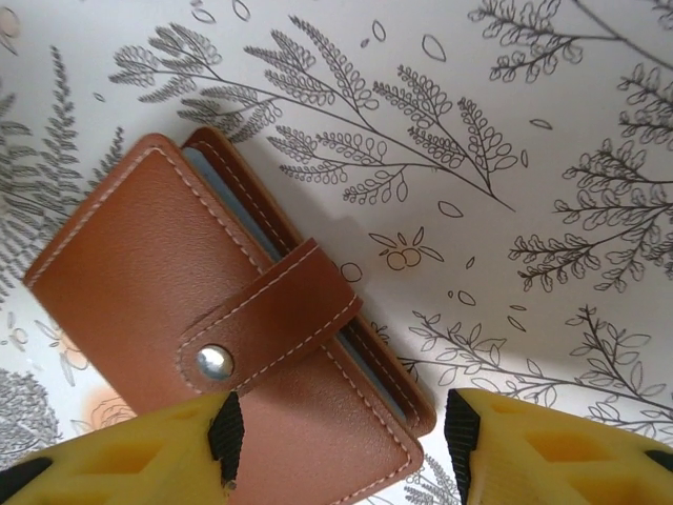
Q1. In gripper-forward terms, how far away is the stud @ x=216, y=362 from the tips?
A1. 0.4 inches

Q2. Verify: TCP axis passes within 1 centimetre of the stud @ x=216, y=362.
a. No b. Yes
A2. a. No

